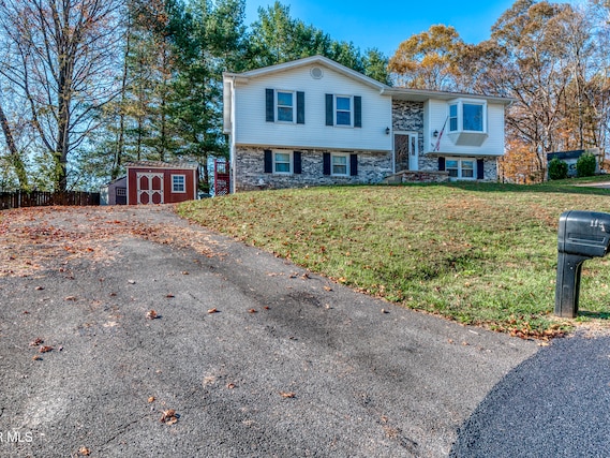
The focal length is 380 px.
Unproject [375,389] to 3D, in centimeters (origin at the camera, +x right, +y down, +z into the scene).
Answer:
(53, 120, 281)

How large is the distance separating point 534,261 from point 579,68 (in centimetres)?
3256

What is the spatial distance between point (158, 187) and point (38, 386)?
18966 millimetres

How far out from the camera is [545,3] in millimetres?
29321

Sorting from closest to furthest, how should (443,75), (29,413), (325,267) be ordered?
(29,413) < (325,267) < (443,75)

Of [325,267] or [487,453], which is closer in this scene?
[487,453]

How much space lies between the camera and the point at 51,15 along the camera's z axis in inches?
755

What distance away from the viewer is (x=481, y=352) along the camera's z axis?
3.42 metres

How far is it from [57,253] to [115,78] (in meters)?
18.8

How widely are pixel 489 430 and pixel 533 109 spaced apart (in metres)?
36.6

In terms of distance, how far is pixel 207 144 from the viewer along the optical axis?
2597 cm

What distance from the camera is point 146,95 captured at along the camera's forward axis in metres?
24.8

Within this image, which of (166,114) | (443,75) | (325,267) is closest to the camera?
(325,267)

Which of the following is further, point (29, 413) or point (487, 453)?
point (29, 413)

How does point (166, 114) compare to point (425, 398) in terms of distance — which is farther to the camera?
point (166, 114)

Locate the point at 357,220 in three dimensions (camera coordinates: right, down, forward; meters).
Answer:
(1.21, -0.20, 8.64)

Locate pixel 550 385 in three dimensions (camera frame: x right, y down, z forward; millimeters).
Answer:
(1838, 1171, 2762)

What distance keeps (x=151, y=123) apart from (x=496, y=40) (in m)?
28.5

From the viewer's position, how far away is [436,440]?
2244 mm

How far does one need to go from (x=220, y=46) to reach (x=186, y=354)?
2707cm

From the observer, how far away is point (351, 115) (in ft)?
55.9

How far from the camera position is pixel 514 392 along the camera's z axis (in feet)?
8.93

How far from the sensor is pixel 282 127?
53.1 feet
